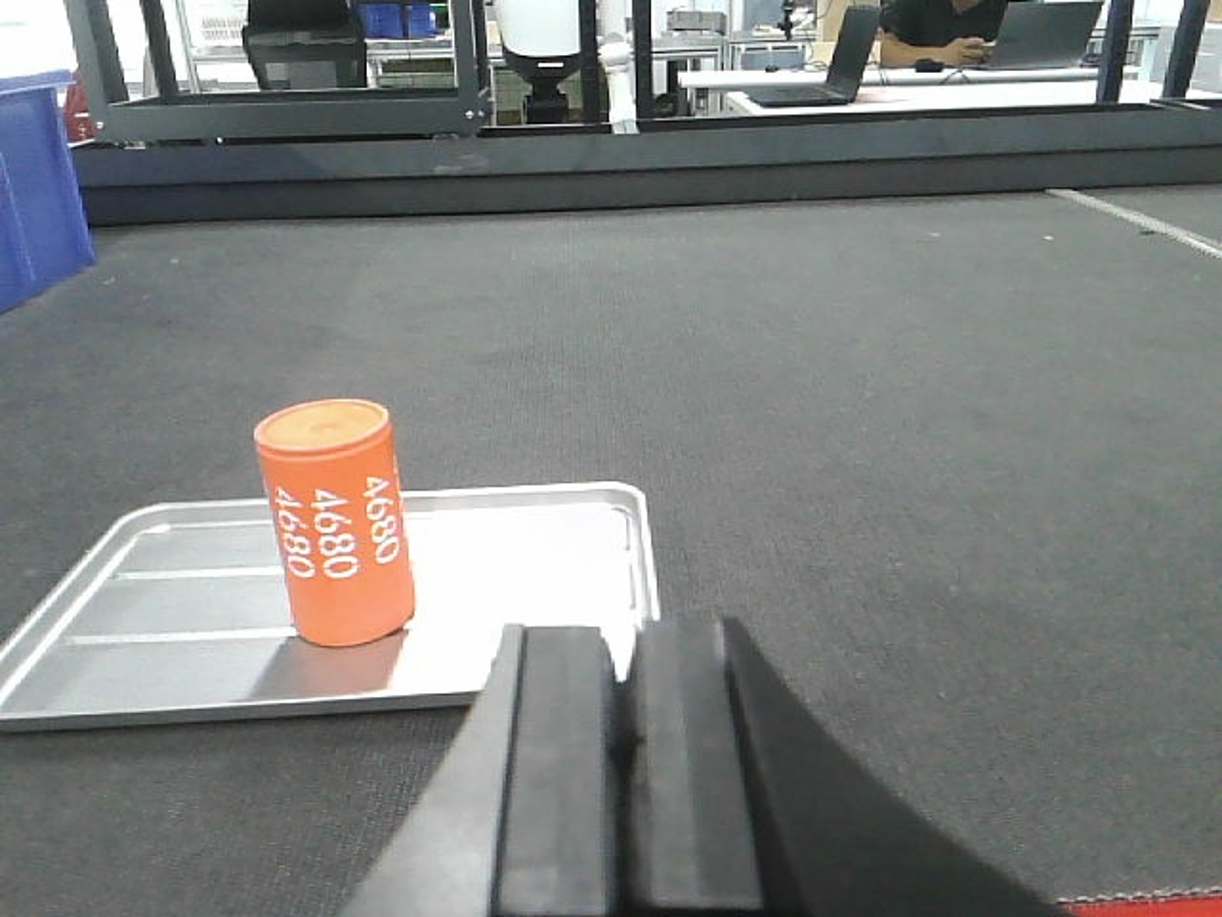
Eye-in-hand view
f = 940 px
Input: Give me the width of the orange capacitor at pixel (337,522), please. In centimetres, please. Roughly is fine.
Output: Best guess: 4cm.
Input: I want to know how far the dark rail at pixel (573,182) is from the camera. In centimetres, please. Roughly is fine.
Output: 102cm from the camera.
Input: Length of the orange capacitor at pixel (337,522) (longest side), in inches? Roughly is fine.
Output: I'd say 4in.
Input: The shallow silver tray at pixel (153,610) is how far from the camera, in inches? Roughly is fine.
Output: About 15in.
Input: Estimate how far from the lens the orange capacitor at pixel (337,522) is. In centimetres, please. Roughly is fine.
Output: It's 32cm away.
